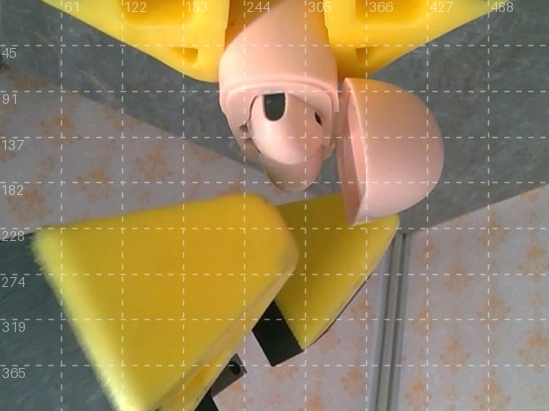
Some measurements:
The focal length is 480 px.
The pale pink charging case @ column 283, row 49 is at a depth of 0.073 m.
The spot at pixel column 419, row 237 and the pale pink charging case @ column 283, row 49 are 0.878 m apart.
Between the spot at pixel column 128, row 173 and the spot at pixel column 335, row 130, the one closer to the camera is the spot at pixel column 335, row 130.
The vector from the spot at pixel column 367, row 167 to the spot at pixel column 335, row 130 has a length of 0.017 m.
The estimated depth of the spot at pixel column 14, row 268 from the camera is 0.078 m.
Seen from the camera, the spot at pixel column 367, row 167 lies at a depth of 0.073 m.
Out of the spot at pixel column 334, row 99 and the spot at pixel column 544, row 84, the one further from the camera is the spot at pixel column 544, row 84.
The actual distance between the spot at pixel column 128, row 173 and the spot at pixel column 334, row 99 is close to 0.701 m.
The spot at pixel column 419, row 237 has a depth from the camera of 0.904 m.
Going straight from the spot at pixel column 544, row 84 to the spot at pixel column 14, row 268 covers 0.548 m.
